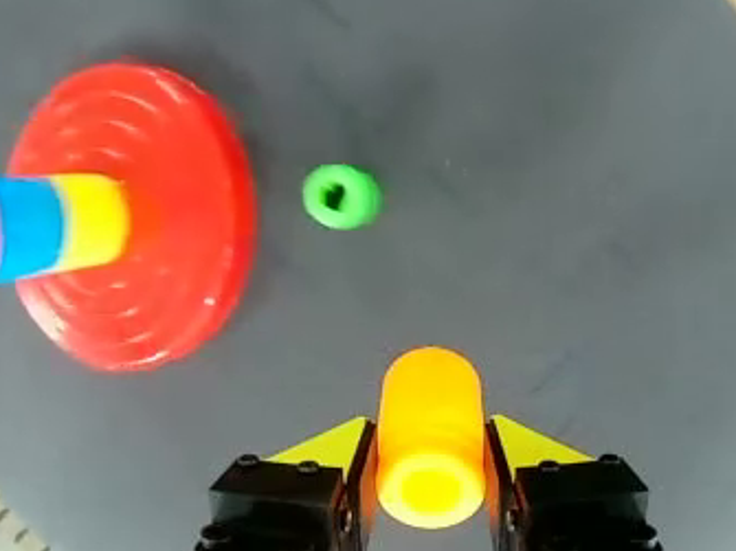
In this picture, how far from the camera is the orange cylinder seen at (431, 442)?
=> 10.1cm
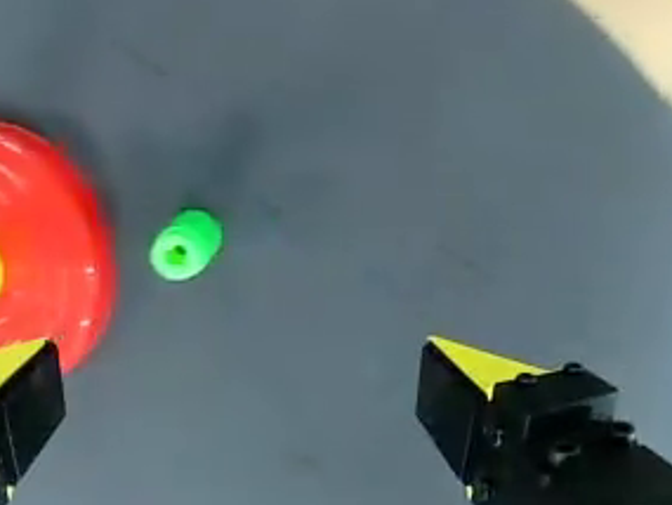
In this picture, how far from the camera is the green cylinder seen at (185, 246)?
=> 21.9cm
